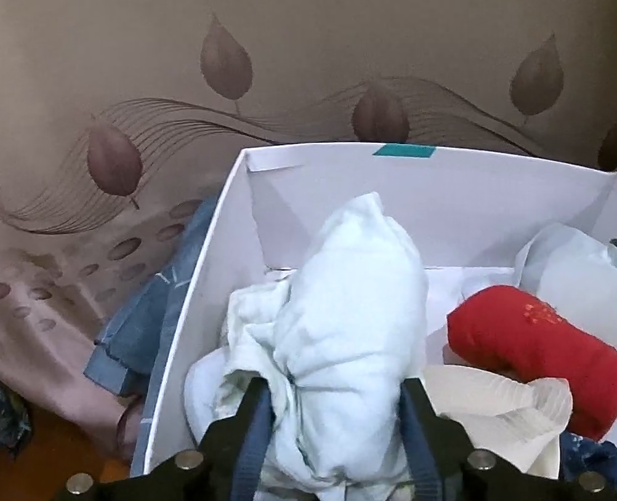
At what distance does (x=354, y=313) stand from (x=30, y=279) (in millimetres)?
478

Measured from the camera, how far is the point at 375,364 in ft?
0.353

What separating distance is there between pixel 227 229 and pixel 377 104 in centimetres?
21.9

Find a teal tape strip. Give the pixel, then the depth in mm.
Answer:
(406,151), 235 mm

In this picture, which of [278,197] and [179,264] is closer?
[278,197]

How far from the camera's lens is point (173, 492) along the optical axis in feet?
0.209

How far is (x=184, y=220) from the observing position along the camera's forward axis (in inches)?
17.44

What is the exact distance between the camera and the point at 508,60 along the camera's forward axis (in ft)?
0.885

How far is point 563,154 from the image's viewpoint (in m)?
0.340

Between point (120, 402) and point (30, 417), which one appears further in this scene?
point (30, 417)

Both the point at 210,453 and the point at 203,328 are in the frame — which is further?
the point at 203,328

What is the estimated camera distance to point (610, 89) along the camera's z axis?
0.261 metres

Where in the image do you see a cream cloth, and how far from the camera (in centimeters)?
(507,409), 12.4 centimeters

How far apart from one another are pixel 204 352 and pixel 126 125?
0.296m

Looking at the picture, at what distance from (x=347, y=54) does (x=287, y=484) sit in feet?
1.057

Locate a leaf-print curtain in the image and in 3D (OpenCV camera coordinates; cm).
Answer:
[279,46], at (-2.8, -18.4, 30.5)

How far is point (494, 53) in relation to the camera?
269mm

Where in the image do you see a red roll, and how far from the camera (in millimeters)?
(544, 348), 167 millimeters

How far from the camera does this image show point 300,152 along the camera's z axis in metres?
0.240

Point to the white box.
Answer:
(193,304)

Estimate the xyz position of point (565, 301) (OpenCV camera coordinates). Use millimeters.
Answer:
(176, 32, 215)

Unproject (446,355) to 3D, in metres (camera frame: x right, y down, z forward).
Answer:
(0.094, 0.071, 0.240)
